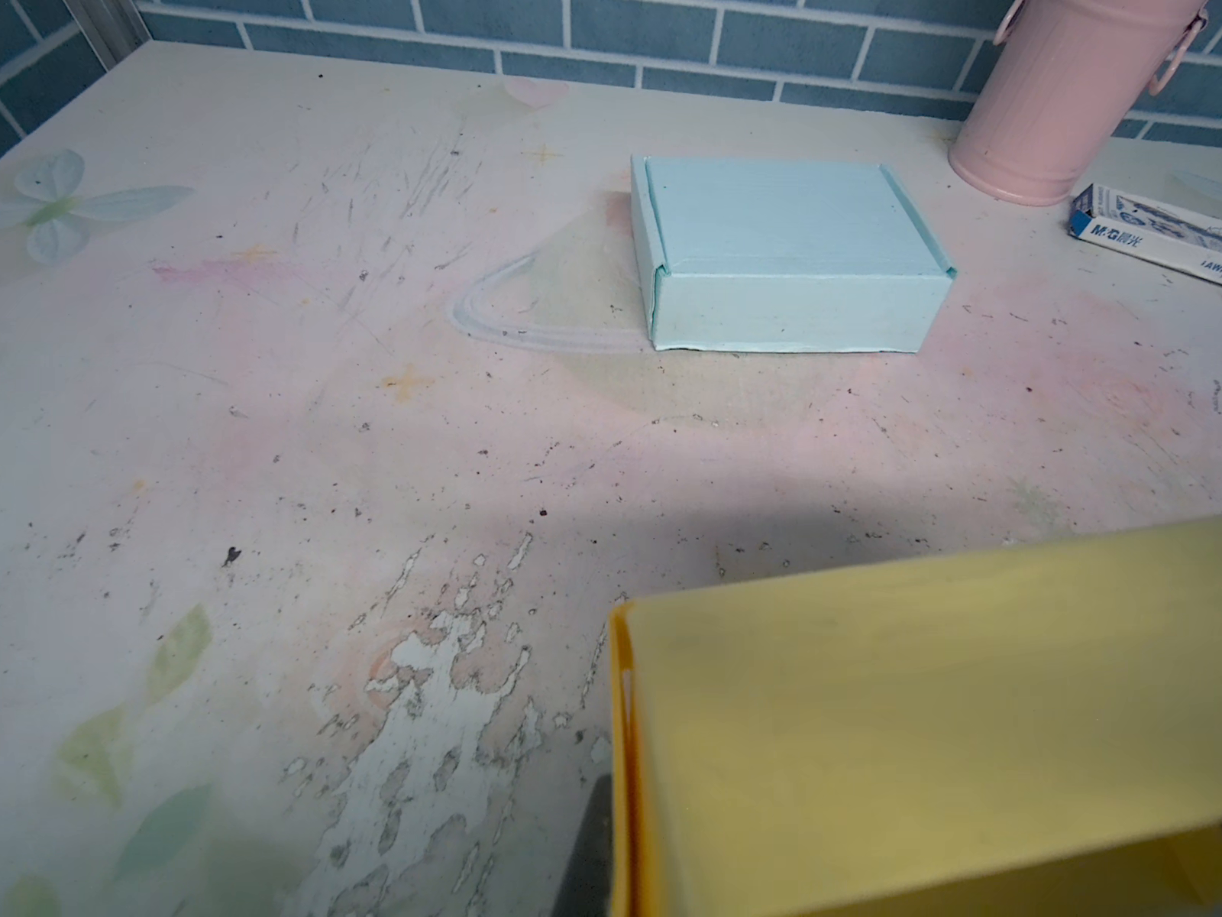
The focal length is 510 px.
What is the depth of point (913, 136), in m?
0.429
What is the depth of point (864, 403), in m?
0.268
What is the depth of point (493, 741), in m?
0.175
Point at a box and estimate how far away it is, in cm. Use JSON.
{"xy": [786, 256], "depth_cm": 25.8}
